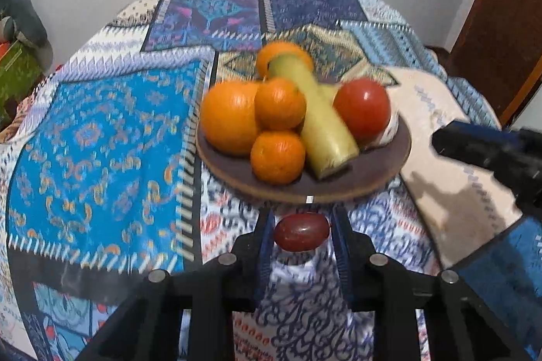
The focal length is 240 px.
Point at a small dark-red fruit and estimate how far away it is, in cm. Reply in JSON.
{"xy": [302, 232], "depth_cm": 11.1}
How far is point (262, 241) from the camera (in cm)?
9.5
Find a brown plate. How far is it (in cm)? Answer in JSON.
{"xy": [234, 171], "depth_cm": 16.5}
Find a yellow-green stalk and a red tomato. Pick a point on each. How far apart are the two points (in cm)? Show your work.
Yellow-green stalk: at (323, 129), depth ≈ 16.0 cm
Red tomato: at (362, 107), depth ≈ 17.0 cm
Offset across the image ≈ 3.4 cm
Depth offset = 17.0 − 16.0 = 1.0 cm
Straight-line distance = √(offset across the image² + depth offset²) = √(3.4² + 1.0²) = 3.5 cm
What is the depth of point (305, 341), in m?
0.114
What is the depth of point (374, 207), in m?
0.177
